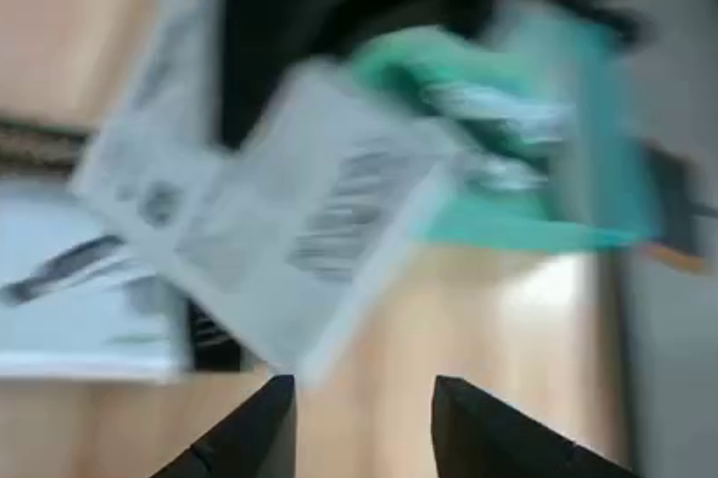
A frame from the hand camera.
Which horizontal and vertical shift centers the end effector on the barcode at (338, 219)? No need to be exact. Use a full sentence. The gripper is lined up with the barcode at (338, 219) once it moves 1 cm left and 2 cm up.
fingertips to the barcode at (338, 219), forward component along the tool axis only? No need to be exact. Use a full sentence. The barcode at (338, 219) lies ahead of the gripper tips, along the gripper axis, by 8 cm.
